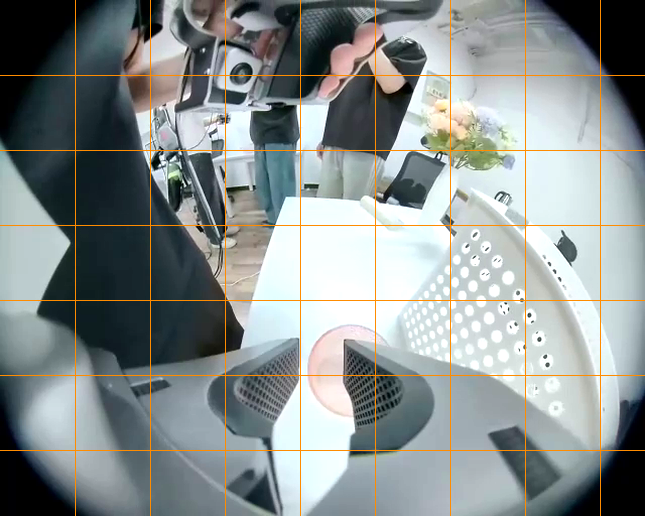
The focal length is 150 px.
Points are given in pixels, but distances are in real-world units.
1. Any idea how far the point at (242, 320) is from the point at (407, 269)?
Roughly 40.5 inches.
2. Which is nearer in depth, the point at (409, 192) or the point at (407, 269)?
It's the point at (407, 269).
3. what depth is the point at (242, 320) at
That's 37.1 inches.
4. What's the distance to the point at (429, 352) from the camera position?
I'd estimate 6.0 inches.
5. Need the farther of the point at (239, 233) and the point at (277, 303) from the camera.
The point at (239, 233), I'd say.
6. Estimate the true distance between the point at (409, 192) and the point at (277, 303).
Around 58.3 inches.
